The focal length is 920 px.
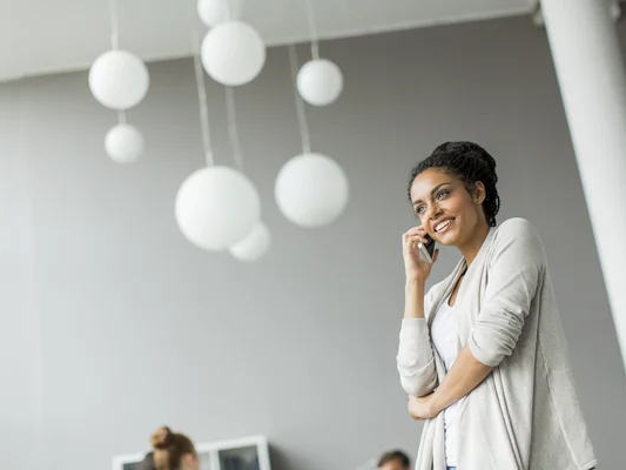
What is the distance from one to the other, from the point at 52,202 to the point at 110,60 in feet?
8.60

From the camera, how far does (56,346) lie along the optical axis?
18.1 feet

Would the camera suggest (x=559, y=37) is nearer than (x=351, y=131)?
Yes

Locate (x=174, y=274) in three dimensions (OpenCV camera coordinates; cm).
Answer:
(-85, 24, 562)

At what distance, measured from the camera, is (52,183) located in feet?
19.0

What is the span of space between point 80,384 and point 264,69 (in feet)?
7.59

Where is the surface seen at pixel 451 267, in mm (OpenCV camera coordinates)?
(853, 199, 5655)

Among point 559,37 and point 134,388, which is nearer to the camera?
point 559,37

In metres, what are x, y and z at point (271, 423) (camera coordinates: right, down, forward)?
(-0.24, 1.11, 5.42)

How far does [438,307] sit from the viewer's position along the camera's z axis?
1571 mm

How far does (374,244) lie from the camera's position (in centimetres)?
569

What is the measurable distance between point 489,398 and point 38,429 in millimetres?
4535

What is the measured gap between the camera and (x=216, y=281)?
18.5 feet

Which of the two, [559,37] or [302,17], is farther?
[302,17]

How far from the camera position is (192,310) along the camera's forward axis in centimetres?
557

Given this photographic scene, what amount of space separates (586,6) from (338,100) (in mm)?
1918

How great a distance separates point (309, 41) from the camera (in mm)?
6027

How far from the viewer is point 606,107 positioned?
14.1ft

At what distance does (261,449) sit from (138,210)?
1.66m

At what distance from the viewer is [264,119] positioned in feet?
19.4

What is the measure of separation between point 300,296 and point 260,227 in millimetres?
1275
